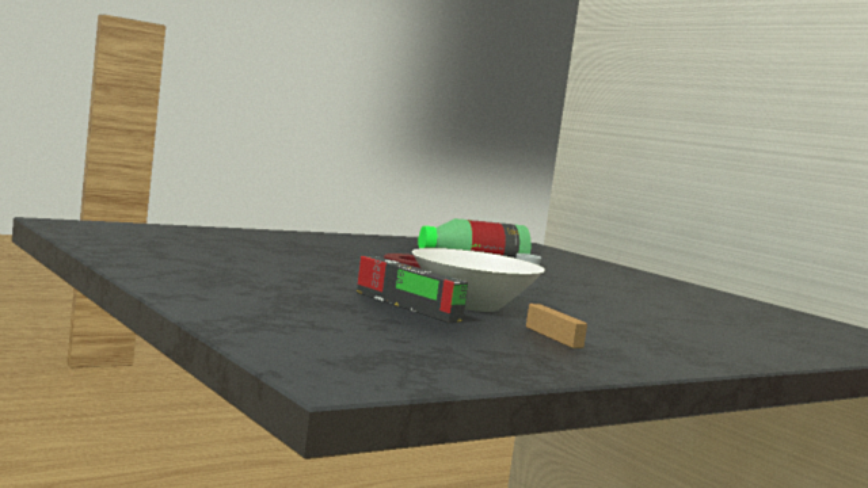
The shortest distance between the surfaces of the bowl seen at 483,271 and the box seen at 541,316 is 31mm.
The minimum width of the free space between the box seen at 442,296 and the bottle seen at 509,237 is 252mm.
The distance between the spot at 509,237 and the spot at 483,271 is 335mm.
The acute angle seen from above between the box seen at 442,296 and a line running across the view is 45°.
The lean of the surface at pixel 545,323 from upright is 0°.
